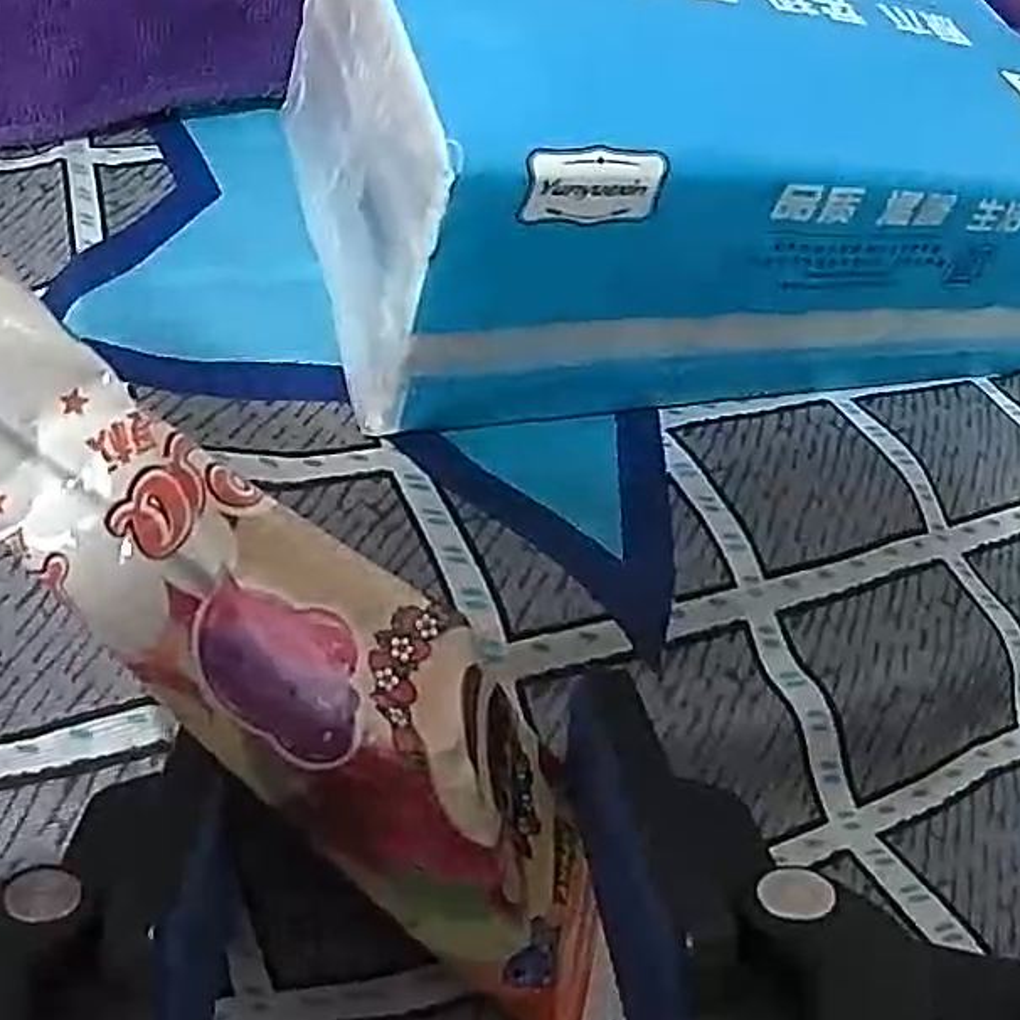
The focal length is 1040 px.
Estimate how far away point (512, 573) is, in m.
0.145
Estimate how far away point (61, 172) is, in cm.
18.3
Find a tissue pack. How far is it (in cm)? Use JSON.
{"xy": [603, 154], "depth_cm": 12.2}
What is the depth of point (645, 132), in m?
0.125
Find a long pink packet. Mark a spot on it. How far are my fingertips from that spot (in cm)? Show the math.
Where the fingertips would meet: pixel (409, 708), depth ≈ 13.1 cm
Long pink packet: pixel (342, 694), depth ≈ 9.3 cm
Ahead = object depth - fingertip depth = 9.3 - 13.1 = -3.8 cm
Right of the fingertips ≈ -0.6 cm
Down from the fingertips ≈ -1.1 cm
Straight-line distance = sqrt(ahead^2 + right^2 + down^2) = sqrt((-3.8)^2 + (-0.6)^2 + (-1.1)^2) = 4.0 cm
